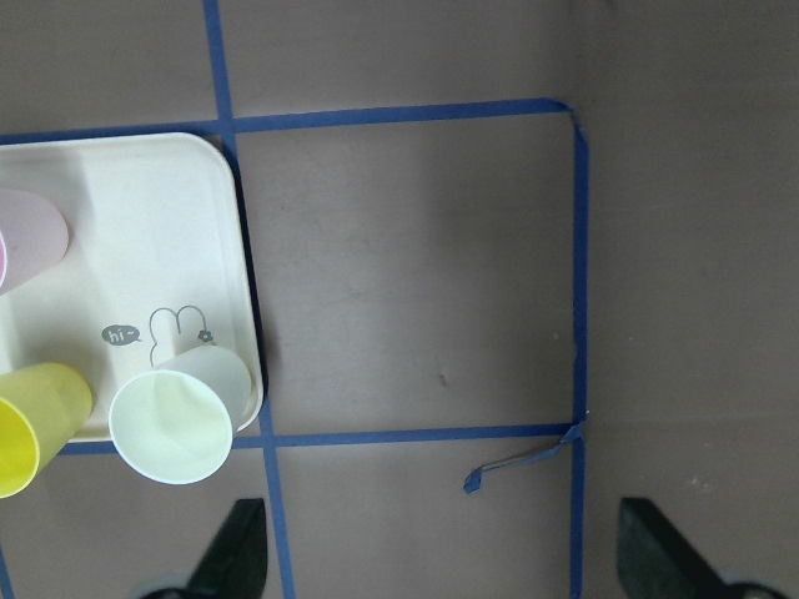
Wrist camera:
Along the direction of approach, how far does the off-white plastic cup @ (176, 417) lie ahead of the tips?
Answer:
26.0cm.
Which direction and how far sideways to align the fingertips with the off-white plastic cup @ (176, 417)?
Answer:
Left: 18.1cm.
